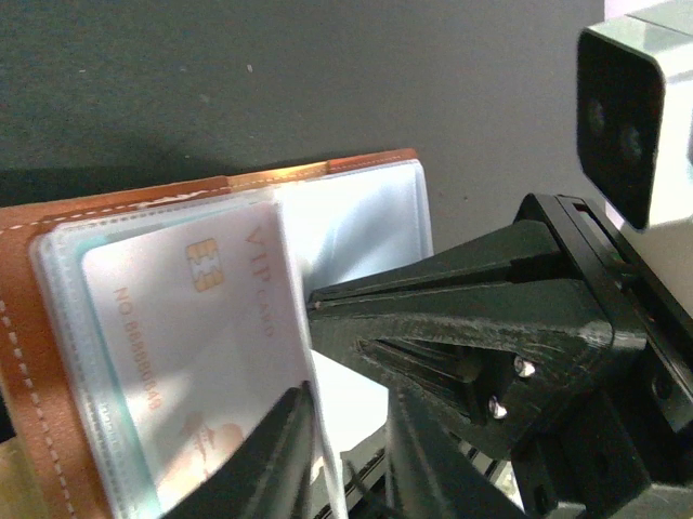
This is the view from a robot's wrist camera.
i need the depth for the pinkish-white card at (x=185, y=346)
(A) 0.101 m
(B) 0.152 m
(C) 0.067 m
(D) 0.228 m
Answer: (A) 0.101 m
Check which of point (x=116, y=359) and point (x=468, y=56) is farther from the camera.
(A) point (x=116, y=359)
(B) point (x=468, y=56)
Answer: (B) point (x=468, y=56)
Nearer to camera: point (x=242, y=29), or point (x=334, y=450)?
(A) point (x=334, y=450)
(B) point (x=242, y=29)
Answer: (B) point (x=242, y=29)
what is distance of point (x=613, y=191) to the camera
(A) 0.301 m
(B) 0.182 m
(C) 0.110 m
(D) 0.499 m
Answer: (C) 0.110 m
